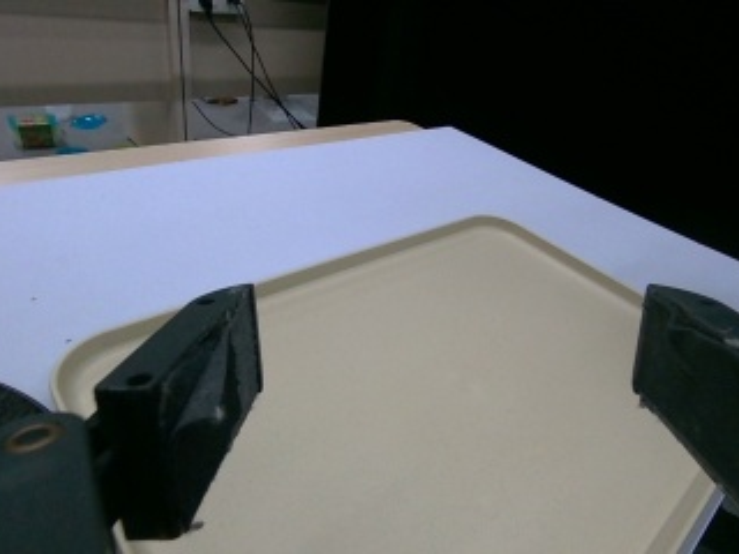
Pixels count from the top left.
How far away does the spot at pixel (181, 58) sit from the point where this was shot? 151 cm
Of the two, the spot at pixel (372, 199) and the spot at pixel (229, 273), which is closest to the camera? the spot at pixel (229, 273)
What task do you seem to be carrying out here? No particular task is clear from this one view, which shows your open gripper over an empty tray.
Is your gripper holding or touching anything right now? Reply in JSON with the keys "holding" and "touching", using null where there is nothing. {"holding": null, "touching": null}
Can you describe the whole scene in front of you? A beige tray with a raised rim and rounded corners lies on a white tabletop, with two dark gripper fingers in the foreground. Behind the table are a beige wall with black cables hanging down and a few small items, including something bright blue. The upper right of the view is filled by a large black area.
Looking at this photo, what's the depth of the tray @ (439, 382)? 30 cm
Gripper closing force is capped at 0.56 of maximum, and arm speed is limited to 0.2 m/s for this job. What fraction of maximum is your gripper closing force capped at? The gripper closing force is capped at 0.56 of maximum.
